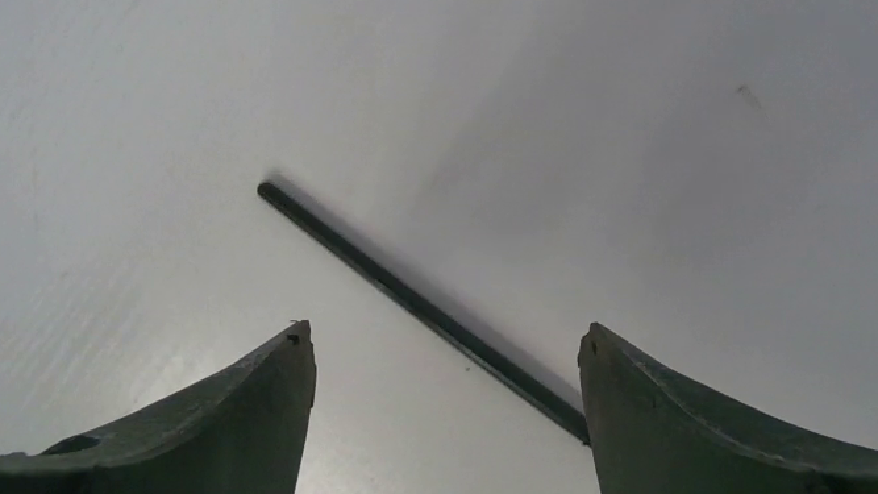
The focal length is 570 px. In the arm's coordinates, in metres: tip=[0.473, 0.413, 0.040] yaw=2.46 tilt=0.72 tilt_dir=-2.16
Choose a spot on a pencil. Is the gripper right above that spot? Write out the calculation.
Pencil: pixel (417, 301)
Spot straight below the gripper: (455, 304)
Gap right in the picture ≈ -0.012 m
Gap up in the picture ≈ 0.002 m
Picture right, in the arm's axes = (cos(yaw), sin(yaw)) = (cos(2.46), sin(2.46)) = (-0.777, 0.630)
Picture up, in the arm's axes = (-sin(yaw), cos(yaw)) = (-0.630, -0.777)
Move = gap right · picture right + gap up · picture up = -0.012 · (-0.777, 0.630) + 0.002 · (-0.630, -0.777) = (0.008, -0.009) m
Target = tip + move = (0.473, 0.413) + (0.008, -0.009) = (0.481, 0.404) m
Length of the move = √(0.008² + (-0.009)²) = 0.012 m
Lined up (within 0.02 m)? 0.012 < 0.02, so yes
